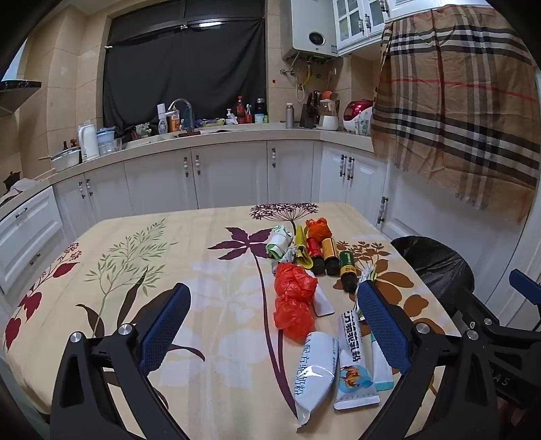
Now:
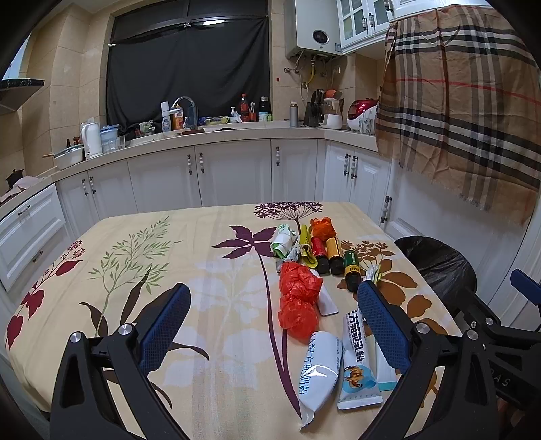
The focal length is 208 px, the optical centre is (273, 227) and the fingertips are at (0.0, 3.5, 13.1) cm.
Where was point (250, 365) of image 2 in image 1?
[245, 365]
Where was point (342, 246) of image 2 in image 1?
[337, 246]
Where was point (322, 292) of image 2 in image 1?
[318, 292]
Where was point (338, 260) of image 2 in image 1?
[334, 260]
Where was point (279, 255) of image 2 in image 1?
[274, 256]
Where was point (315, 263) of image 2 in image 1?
[311, 264]
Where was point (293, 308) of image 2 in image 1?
[289, 308]
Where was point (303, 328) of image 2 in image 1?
[298, 328]
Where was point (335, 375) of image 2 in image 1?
[330, 375]
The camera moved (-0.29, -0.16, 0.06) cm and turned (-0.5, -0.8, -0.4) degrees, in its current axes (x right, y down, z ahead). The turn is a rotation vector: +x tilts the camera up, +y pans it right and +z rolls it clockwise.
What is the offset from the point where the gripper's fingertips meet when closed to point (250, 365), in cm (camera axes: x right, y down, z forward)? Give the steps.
In image 1: (245, 365)
Lens distortion: too large to triangulate
Depth by eye ≈ 17.6 cm
Right of the camera ≈ -2.3 cm
Down from the camera ≈ 14.0 cm
From the fingertips = (right, down, depth) - fingertips = (-2.3, 14.0, 17.6) - (0.0, 3.5, 13.1) = (-2.3, 10.5, 4.5) cm
Is that point where the fingertips would close? no
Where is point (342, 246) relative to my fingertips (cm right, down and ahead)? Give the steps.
In image 1: (337, 246)
Lens distortion: small
Corrected for the turn = (337, 246) rotated by (0.5, 0.8, 0.4) degrees = (340, 245)
Disparity in x = 340 - 342 = -2 px, too small to triangulate
Depth by eye ≈ 35.9 cm
Right of the camera ≈ 12.4 cm
Down from the camera ≈ 3.4 cm
From the fingertips = (right, down, depth) - fingertips = (12.4, 3.4, 35.9) - (0.0, 3.5, 13.1) = (12.4, -0.1, 22.8) cm
Is that point where the fingertips would close? no
